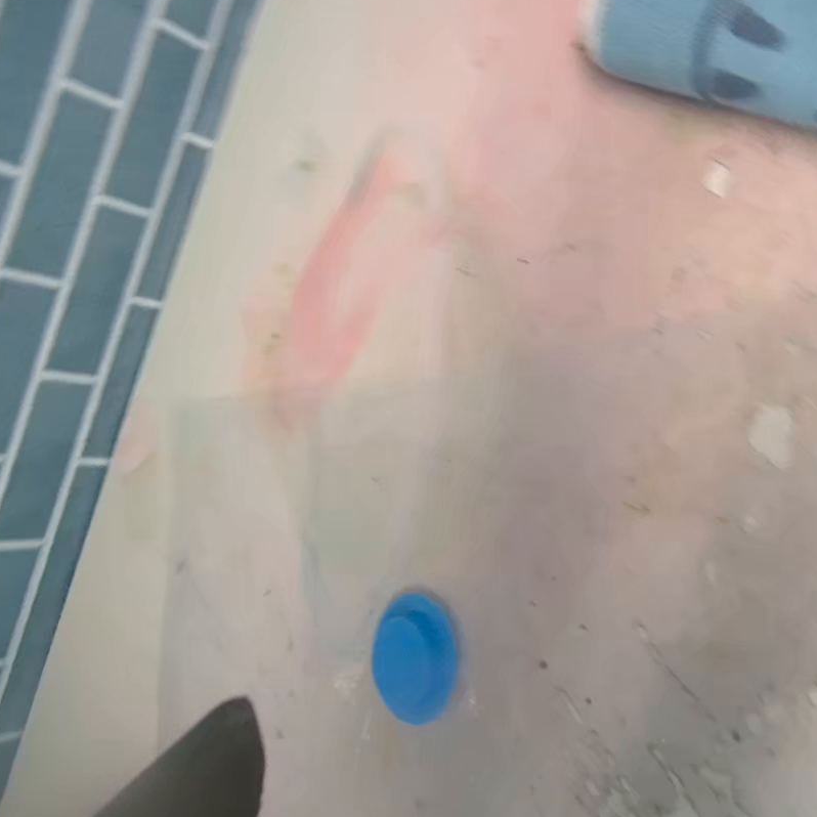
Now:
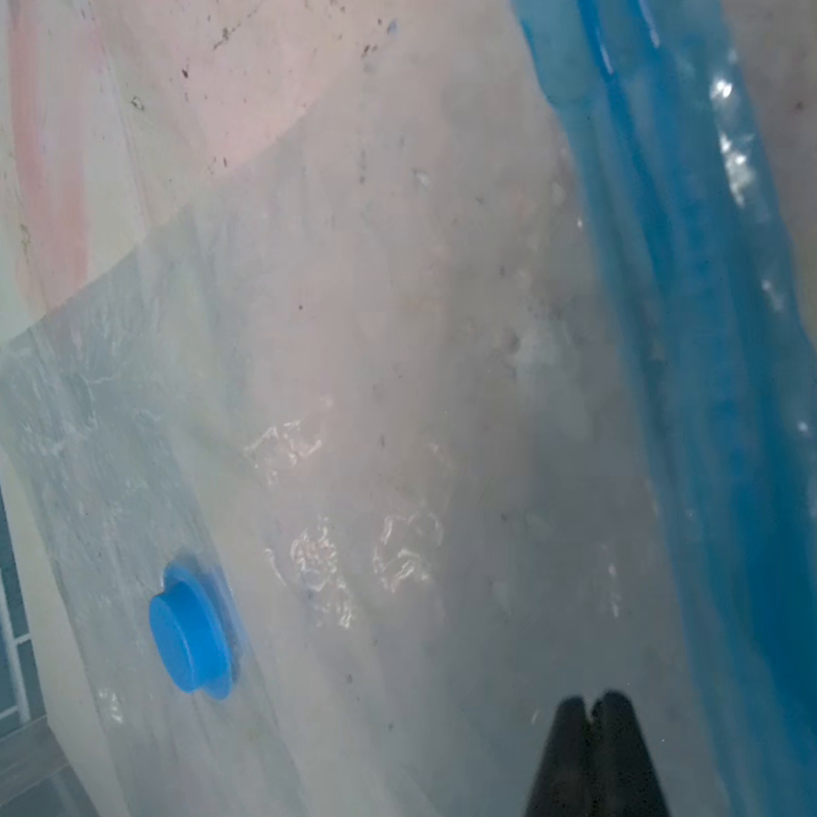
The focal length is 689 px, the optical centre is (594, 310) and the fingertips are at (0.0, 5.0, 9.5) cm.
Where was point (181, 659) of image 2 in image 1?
[396, 678]
